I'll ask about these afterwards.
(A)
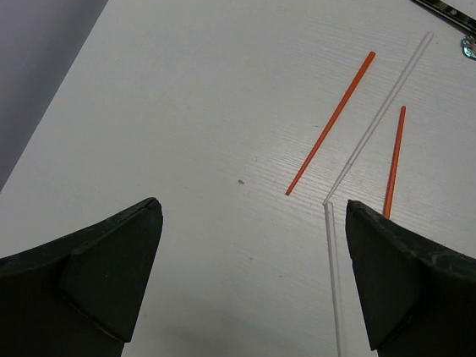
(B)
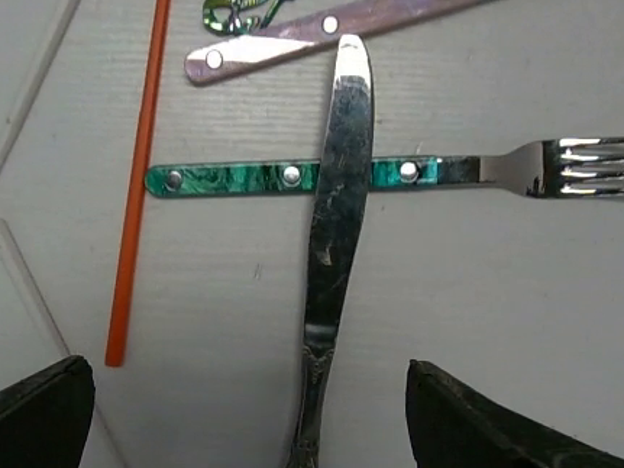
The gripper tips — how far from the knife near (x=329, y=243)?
0.094m
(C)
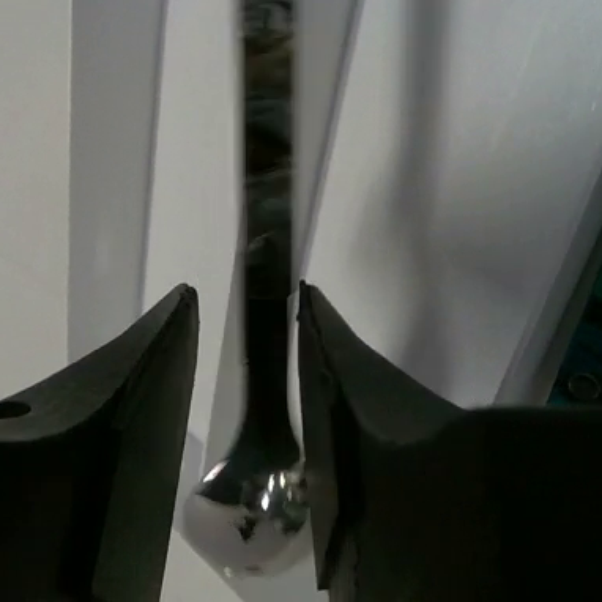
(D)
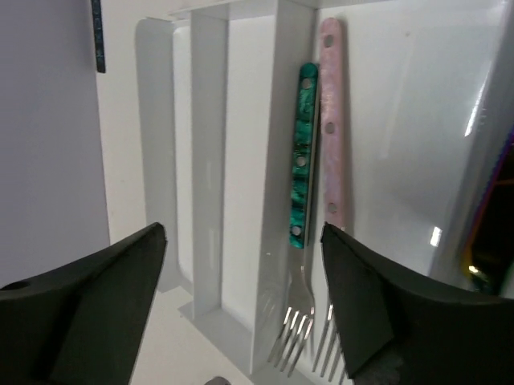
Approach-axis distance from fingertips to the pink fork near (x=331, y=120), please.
0.064m
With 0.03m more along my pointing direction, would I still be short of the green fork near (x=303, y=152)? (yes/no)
yes
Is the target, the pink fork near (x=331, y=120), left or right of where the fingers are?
right
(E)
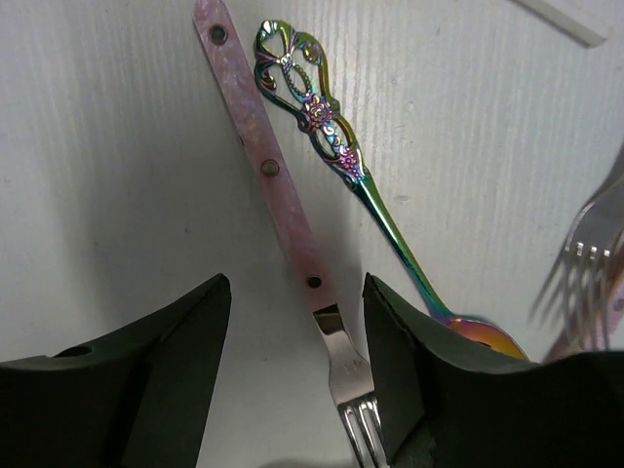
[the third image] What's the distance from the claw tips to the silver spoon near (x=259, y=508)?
0.047m
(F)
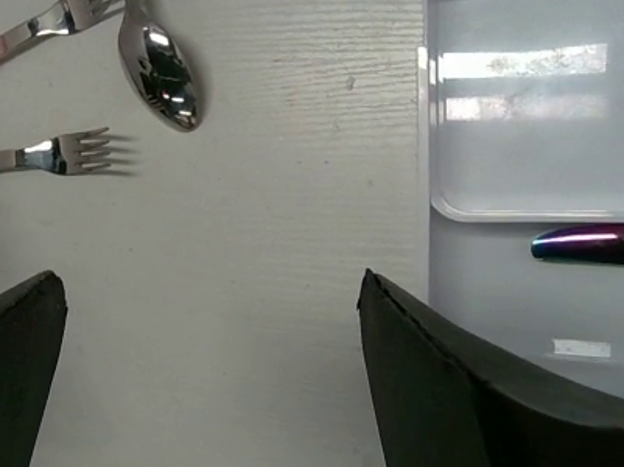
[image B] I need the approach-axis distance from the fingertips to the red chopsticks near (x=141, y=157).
0.107m
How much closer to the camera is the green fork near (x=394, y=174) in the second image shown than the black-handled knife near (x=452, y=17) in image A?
0.143m
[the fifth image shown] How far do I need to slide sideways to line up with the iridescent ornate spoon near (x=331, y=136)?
right by 0.013m
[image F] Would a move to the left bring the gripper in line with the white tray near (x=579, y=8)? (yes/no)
no
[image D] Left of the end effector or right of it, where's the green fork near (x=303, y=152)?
right
